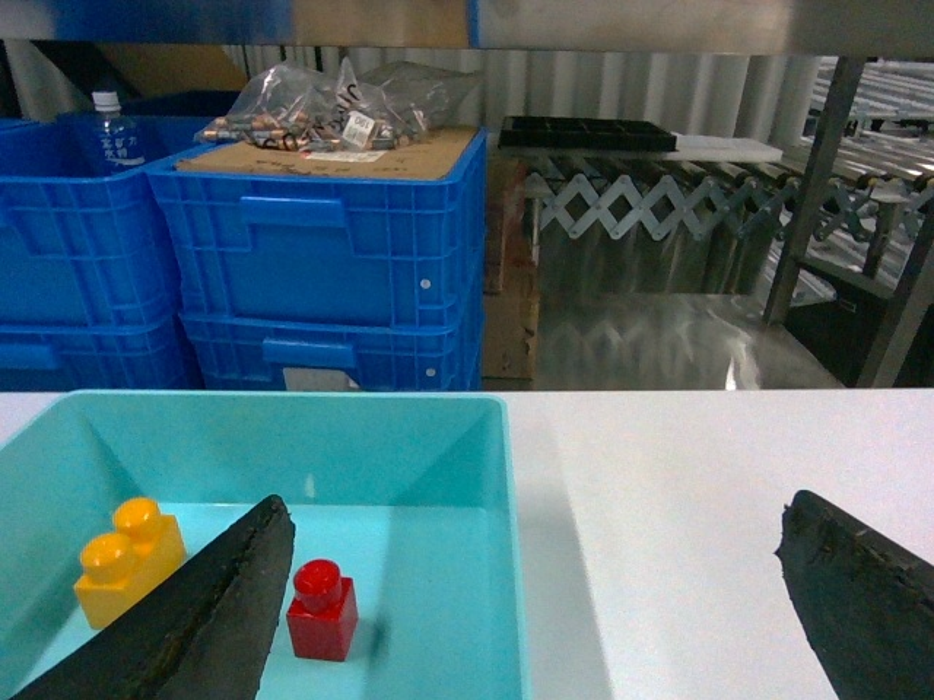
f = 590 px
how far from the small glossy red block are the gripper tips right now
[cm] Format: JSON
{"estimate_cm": 26.9}

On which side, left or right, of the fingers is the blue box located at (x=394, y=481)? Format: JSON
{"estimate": "left"}

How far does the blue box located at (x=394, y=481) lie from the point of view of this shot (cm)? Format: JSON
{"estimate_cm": 44.5}

